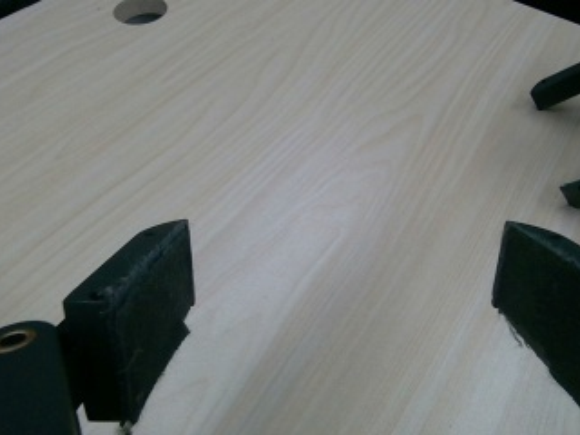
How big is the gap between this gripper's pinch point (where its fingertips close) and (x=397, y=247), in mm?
141

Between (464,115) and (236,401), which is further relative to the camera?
(464,115)

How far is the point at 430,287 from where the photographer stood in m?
0.228

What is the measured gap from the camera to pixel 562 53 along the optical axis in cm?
35.1

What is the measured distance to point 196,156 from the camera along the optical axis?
28.0 centimetres

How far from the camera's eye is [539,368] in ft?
0.668

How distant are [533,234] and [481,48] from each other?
342 millimetres

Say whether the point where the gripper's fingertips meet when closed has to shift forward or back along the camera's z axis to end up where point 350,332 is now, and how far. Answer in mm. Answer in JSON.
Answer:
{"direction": "forward", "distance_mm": 102}

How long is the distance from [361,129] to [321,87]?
0.055 meters

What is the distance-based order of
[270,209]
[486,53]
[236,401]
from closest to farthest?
[236,401] < [270,209] < [486,53]

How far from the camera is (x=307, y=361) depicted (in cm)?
20.6

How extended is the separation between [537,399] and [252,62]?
311 millimetres

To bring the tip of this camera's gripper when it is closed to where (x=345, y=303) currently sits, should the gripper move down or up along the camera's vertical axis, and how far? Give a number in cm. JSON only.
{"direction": "down", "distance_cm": 4.3}

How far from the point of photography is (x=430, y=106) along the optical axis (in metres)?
0.312

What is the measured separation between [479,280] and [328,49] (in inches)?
9.22

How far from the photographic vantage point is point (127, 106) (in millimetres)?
307

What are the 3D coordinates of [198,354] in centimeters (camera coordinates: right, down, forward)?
(-4.8, 7.2, 20.8)

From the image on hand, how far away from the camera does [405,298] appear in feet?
0.738

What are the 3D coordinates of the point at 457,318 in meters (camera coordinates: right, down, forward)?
(0.096, 0.057, 0.219)

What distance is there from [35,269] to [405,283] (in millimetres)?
217

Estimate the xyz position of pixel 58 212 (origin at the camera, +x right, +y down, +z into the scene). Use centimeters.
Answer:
(-14.6, -0.3, 25.5)

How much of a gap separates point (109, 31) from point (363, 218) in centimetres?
28.8

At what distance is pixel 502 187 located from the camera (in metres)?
0.269

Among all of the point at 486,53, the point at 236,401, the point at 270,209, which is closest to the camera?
the point at 236,401

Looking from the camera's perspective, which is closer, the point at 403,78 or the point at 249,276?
the point at 249,276

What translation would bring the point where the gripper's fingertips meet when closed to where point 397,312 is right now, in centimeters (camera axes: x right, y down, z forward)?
(4.5, 4.8, 10.8)
